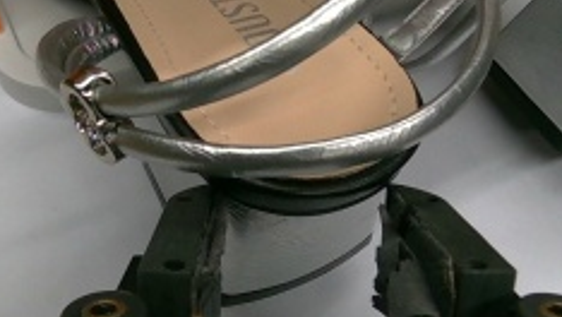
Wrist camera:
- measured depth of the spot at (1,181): 0.154 metres
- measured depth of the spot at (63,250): 0.145 metres
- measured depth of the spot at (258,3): 0.106 metres
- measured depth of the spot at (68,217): 0.151 metres
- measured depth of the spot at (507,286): 0.072 metres
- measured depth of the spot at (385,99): 0.092 metres
